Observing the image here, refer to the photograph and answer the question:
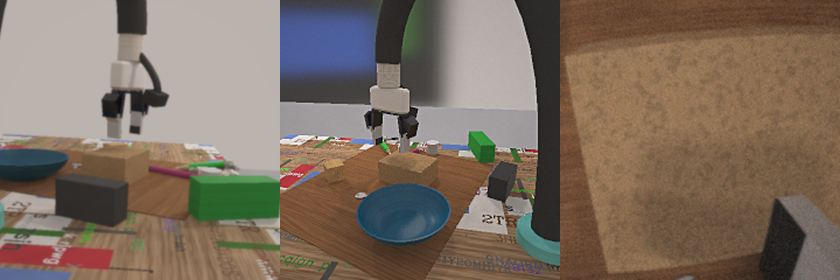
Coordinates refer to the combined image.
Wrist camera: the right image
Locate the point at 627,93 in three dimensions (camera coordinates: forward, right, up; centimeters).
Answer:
(7.9, -1.9, 1.2)

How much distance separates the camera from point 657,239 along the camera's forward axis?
0.10m

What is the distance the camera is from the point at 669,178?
0.09 metres

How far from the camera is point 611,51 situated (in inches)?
2.92

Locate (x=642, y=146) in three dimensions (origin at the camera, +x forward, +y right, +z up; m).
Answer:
(0.085, -0.016, -0.002)

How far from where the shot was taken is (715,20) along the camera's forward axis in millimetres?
123

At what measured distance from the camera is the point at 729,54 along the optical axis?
0.08 metres

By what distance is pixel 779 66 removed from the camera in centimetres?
8.6

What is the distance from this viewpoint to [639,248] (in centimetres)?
9.9

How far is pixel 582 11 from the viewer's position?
0.357 feet

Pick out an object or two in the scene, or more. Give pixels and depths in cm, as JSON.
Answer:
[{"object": "box", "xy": [725, 135], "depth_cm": 9.0}]
